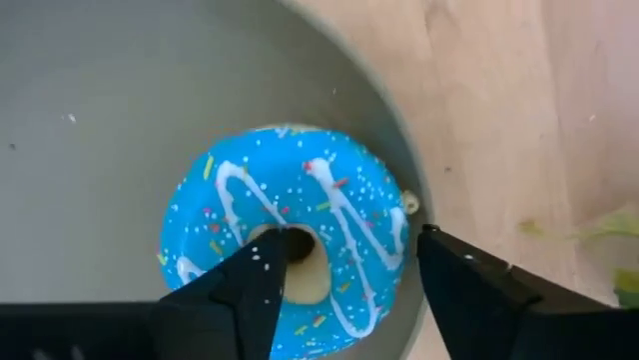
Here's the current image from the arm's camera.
Q: Which lateral direction should the end effector move to get clear of the blue sprinkled donut seen at [285, 175]?
[1] left [2] right
A: 2
Q: Which is it in the photo: is the blue sprinkled donut seen at [285, 175] up or down from the gray plate seen at [138, 78]?
[1] down [2] up
A: 1
Q: Direction to move the gray plate seen at [138, 78] so it's aligned with the gripper (right/left, image frame)?
[1] left [2] right
A: 2
